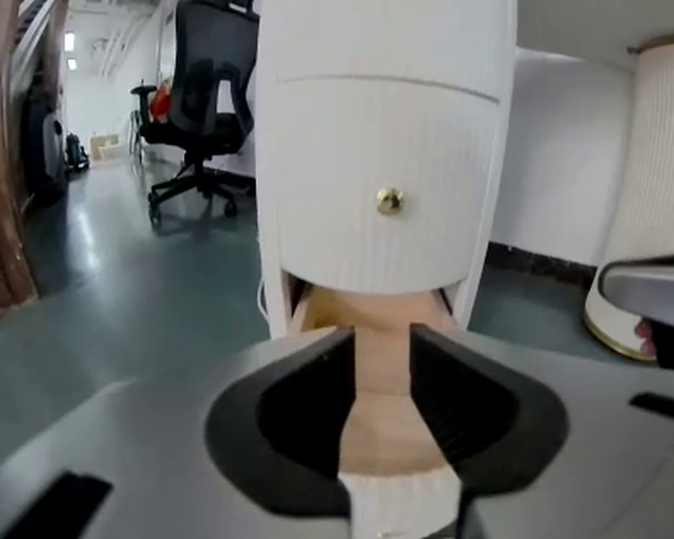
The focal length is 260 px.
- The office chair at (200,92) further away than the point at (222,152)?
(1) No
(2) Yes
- 1
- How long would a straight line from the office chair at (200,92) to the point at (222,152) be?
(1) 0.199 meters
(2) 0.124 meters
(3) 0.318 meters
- 3
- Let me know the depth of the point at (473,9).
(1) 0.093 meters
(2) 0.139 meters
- 2
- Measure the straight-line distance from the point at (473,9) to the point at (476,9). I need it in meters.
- 0.005 meters
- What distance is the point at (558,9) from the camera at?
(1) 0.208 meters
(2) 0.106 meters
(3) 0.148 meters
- 1
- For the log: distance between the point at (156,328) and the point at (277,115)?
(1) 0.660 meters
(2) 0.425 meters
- 1
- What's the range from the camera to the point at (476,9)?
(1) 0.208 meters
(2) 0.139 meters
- 2
